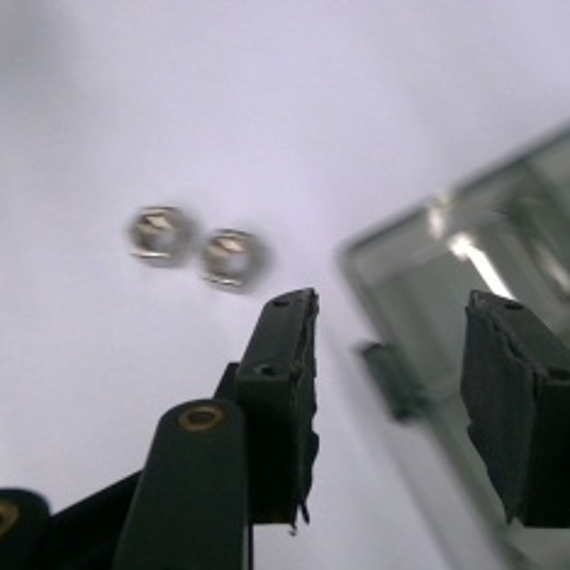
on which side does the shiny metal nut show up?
Left

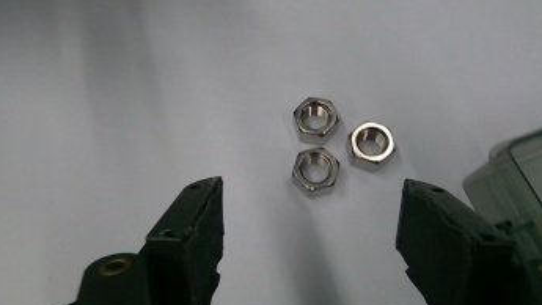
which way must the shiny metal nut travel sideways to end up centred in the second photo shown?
Left

